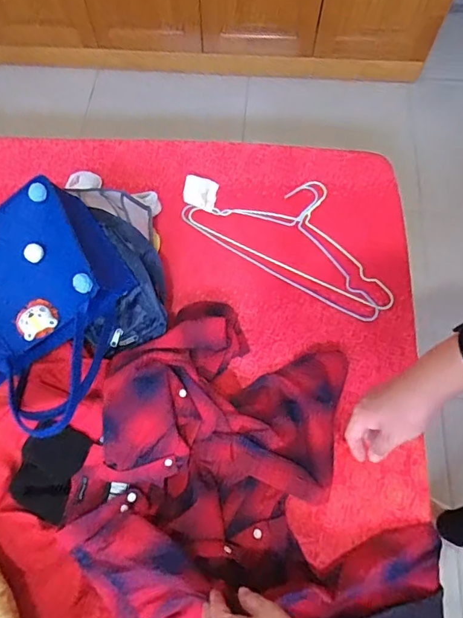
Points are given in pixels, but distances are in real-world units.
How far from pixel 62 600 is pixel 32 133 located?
1761 millimetres

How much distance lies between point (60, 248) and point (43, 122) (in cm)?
142.3

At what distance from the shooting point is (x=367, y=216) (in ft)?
3.246

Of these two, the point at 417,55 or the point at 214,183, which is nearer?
the point at 214,183

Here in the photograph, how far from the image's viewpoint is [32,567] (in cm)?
69.1

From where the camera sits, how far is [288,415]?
0.775 meters

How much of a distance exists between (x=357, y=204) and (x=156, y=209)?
429mm

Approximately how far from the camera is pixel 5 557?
0.699 metres

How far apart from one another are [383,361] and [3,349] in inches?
25.30

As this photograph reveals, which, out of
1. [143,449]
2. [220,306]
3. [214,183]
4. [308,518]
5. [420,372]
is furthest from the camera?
[214,183]

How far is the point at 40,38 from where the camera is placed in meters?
1.723

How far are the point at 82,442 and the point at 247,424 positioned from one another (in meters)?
0.262

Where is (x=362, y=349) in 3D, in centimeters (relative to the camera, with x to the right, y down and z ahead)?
(23.9, 7.2, 86.6)

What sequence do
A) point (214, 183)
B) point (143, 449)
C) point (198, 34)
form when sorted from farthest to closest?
point (198, 34)
point (214, 183)
point (143, 449)

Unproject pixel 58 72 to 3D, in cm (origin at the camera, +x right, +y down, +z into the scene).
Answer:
(-76.0, -104.2, 193.9)

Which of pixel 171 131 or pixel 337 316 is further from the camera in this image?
pixel 171 131

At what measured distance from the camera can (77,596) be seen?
0.660m

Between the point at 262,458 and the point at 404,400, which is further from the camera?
the point at 262,458

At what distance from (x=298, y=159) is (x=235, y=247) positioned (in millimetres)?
259

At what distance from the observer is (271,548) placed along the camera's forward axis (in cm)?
69.8

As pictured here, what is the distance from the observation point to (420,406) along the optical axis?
1.736 feet

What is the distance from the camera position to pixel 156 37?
1707mm

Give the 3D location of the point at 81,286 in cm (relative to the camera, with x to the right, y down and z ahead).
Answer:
(-21.8, -3.2, 66.2)
